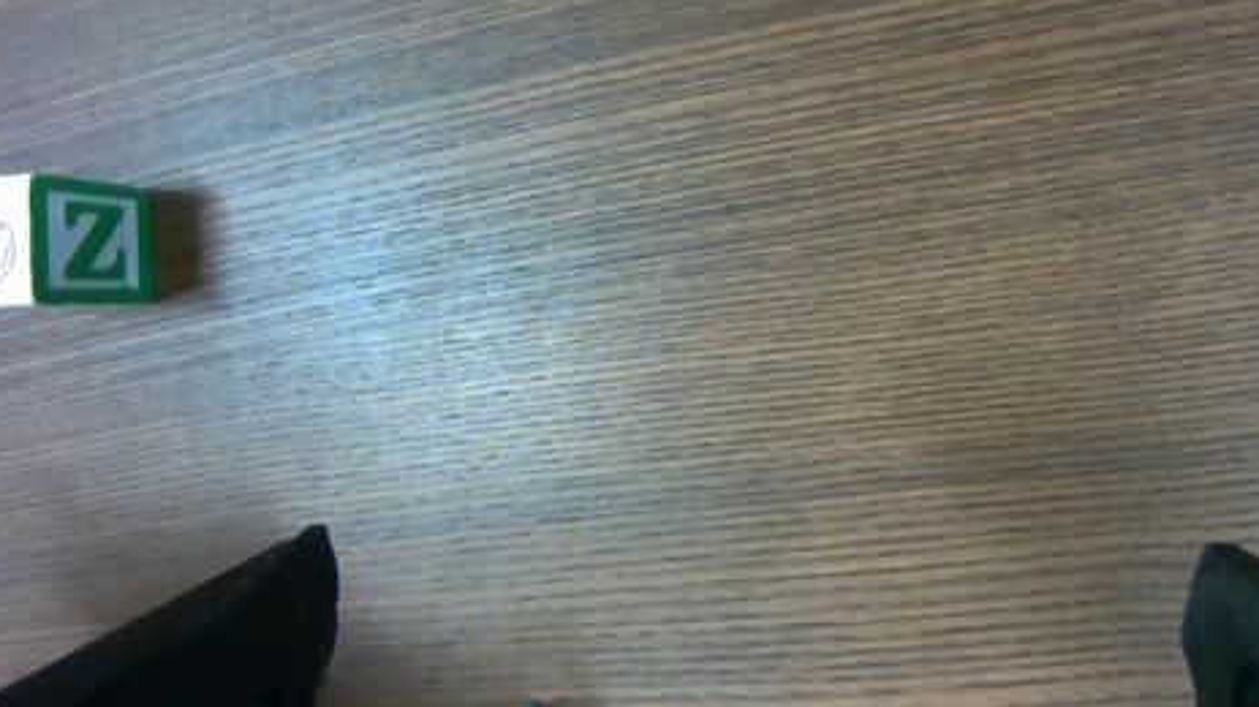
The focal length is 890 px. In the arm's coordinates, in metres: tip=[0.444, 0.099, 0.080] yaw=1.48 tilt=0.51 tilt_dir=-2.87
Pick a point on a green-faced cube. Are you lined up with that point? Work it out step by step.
Green-faced cube: pixel (42, 237)
Going straight down, the gripper lands at: (846, 450)
Gap right in the picture: about -0.178 m
Gap up in the picture: about 0.043 m
Picture right, in the arm's axes = (cos(yaw), sin(yaw)) = (cos(1.48), sin(1.48)) = (0.091, 0.996)
Picture up, in the arm's axes = (-sin(yaw), cos(yaw)) = (-0.996, 0.091)
Move = gap right * picture right + gap up * picture up = -0.178 * (0.091, 0.996) + 0.043 * (-0.996, 0.091) = (-0.059, -0.173) m
New position = tip + move = (0.444, 0.099) + (-0.059, -0.173) = (0.385, -0.074) m
Length of the move = sqrt((-0.059)^2 + (-0.173)^2) = 0.183 m
Lined up (within 0.02 m)? 0.183 >= 0.02, so no
